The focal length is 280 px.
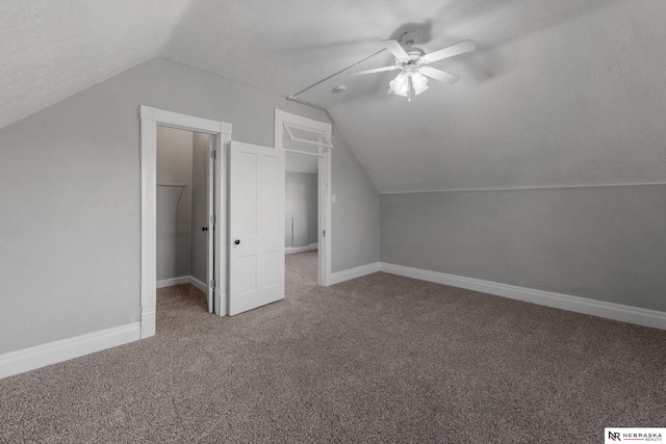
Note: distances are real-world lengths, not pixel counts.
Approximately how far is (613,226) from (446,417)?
3.12 m

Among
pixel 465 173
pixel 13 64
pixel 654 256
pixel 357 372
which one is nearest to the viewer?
pixel 13 64

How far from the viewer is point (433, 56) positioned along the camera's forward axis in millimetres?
2127

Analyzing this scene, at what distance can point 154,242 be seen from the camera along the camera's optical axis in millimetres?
2773

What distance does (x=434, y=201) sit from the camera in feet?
15.4

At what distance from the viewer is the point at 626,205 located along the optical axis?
312 cm

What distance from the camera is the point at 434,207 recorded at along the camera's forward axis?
469 cm

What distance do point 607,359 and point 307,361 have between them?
245cm

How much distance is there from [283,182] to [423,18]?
2.27 m

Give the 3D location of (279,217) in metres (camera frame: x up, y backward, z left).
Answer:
(0.05, -3.63, 0.69)

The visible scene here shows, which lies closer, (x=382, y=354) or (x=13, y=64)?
(x=13, y=64)

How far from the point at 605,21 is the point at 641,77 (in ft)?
2.06

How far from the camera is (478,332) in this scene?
2.83 metres

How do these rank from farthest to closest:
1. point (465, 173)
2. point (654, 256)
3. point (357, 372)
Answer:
point (465, 173)
point (654, 256)
point (357, 372)

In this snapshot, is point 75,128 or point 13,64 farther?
point 75,128

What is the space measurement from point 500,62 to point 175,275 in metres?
4.99

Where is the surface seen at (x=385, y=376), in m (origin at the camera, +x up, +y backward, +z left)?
(-1.13, -2.07, -0.38)

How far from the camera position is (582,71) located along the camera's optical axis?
246 cm

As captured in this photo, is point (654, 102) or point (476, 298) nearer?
point (654, 102)

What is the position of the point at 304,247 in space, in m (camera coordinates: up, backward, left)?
(-0.71, -7.70, 0.78)

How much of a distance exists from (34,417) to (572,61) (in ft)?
15.2

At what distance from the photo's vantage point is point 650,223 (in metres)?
3.00

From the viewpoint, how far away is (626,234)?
3.12 meters
